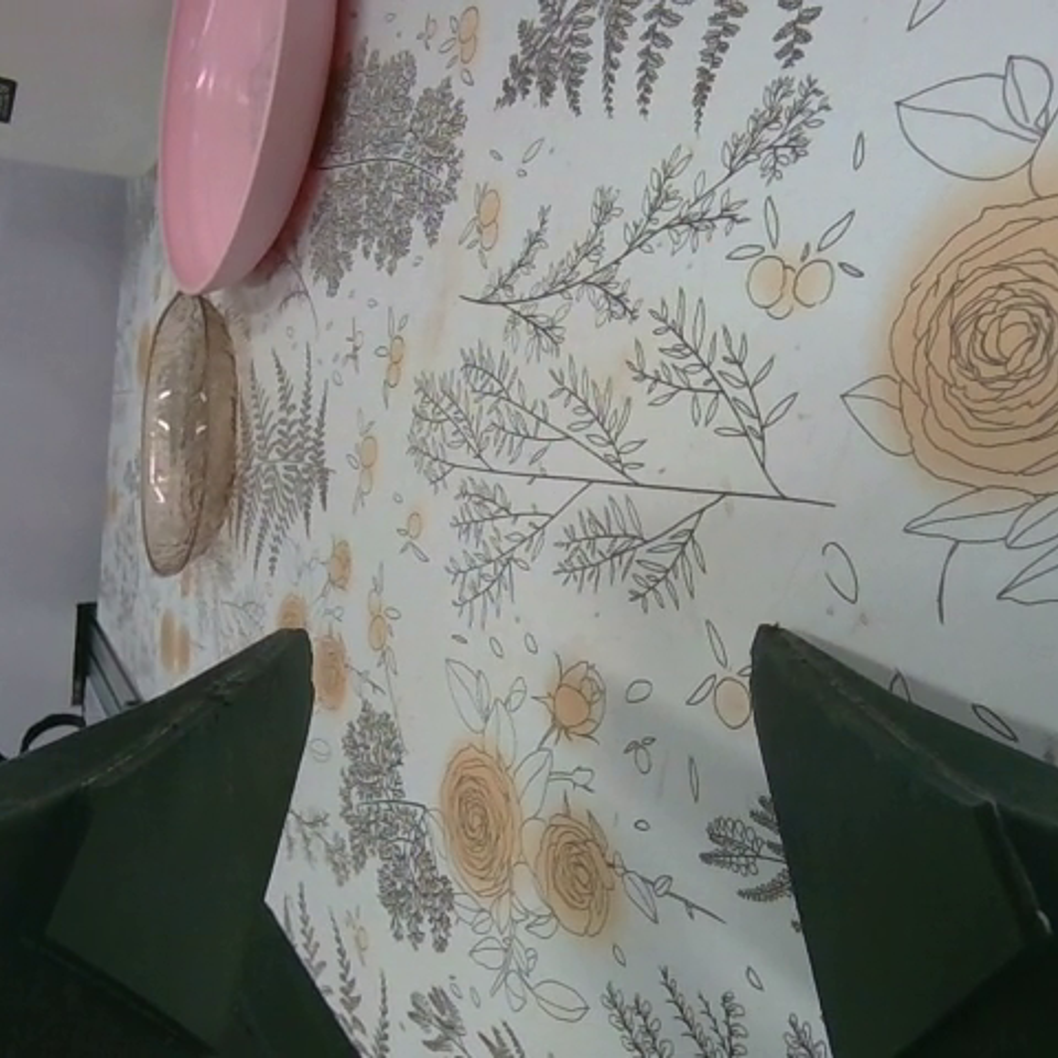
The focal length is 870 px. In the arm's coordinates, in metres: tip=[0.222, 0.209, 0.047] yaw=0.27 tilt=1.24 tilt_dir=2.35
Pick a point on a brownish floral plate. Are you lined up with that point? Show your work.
Brownish floral plate: at (192, 391)
Where the gripper would land if lowered straight down: (685, 647)
Gap right in the picture ≈ -0.360 m
Gap up in the picture ≈ 0.131 m
Picture right, in the arm's axes = (cos(yaw), sin(yaw)) = (cos(0.27), sin(0.27)) = (0.964, 0.267)
Picture up, in the arm's axes = (-sin(yaw), cos(yaw)) = (-0.267, 0.964)
Move = gap right × picture right + gap up × picture up = -0.360 × (0.964, 0.267) + 0.131 × (-0.267, 0.964) = (-0.382, 0.030) m
Goal = tip + move = (0.222, 0.209) + (-0.382, 0.030) = (-0.160, 0.239) m
Distance to move = √((-0.382)² + 0.030²) = 0.383 m
Lined up (within 0.02 m)? 0.383 ≥ 0.02, so no
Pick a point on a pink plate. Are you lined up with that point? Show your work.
Pink plate: at (245, 60)
Where the gripper would land if lowered straight down: (685, 647)
Gap right in the picture ≈ -0.273 m
Gap up in the picture ≈ 0.273 m
Picture right, in the arm's axes = (cos(yaw), sin(yaw)) = (cos(0.27), sin(0.27)) = (0.964, 0.267)
Picture up, in the arm's axes = (-sin(yaw), cos(yaw)) = (-0.267, 0.964)
Move = gap right × picture right + gap up × picture up = -0.273 × (0.964, 0.267) + 0.273 × (-0.267, 0.964) = (-0.336, 0.190) m
Goal = tip + move = (0.222, 0.209) + (-0.336, 0.190) = (-0.114, 0.399) m
Distance to move = √((-0.336)² + 0.190²) = 0.386 m
Lined up (within 0.02 m)? 0.386 ≥ 0.02, so no
